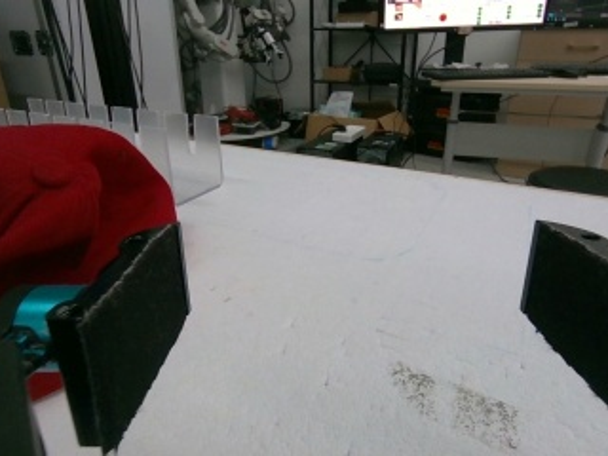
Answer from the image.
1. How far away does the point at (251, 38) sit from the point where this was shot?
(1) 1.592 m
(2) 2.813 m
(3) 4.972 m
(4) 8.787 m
2
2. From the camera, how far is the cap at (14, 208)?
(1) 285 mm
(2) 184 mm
2
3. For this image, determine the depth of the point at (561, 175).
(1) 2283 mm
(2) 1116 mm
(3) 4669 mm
2
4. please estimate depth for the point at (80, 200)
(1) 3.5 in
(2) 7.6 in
2
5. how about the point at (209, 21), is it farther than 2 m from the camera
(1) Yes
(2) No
1
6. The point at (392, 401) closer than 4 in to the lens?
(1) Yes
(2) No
2
